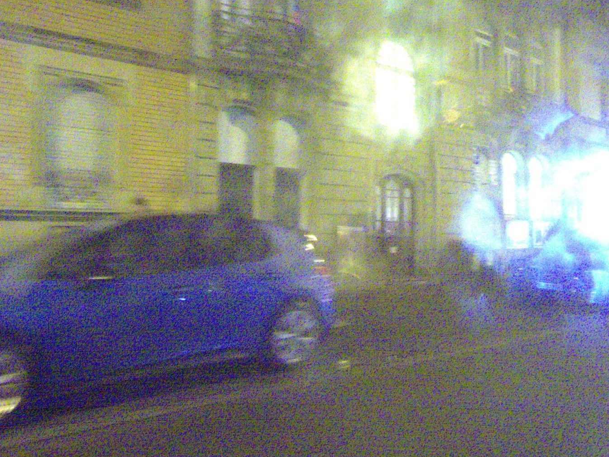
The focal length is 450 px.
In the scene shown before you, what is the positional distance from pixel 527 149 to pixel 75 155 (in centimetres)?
1285

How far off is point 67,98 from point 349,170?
5.86 metres

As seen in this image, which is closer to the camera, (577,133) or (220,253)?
(220,253)

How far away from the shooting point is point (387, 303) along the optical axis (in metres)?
8.36

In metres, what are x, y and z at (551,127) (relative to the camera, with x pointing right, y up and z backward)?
(7.44, 2.97, -14.43)

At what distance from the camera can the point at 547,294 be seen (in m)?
8.90

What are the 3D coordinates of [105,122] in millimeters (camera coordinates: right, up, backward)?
(-3341, 1711, -7163)

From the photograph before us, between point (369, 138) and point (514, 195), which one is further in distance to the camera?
point (514, 195)

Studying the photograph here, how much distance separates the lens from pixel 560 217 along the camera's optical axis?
13053 millimetres

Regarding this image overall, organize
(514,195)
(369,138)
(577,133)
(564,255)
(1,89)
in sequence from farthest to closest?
(577,133)
(514,195)
(369,138)
(564,255)
(1,89)

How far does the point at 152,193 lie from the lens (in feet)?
24.5

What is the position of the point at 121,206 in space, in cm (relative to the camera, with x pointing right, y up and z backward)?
(-302, 34, -708)

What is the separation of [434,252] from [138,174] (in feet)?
25.1

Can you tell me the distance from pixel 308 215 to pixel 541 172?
955 centimetres

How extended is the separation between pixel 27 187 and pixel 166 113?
254 cm

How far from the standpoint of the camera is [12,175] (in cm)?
618

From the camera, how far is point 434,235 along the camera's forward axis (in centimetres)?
1189

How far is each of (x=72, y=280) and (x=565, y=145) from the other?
16314 millimetres

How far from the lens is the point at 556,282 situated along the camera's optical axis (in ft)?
28.9

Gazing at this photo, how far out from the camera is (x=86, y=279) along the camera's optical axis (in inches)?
126

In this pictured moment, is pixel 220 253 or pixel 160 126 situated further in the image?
pixel 160 126

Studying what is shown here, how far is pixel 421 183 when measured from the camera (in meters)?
11.9

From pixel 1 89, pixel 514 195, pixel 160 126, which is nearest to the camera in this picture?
pixel 1 89
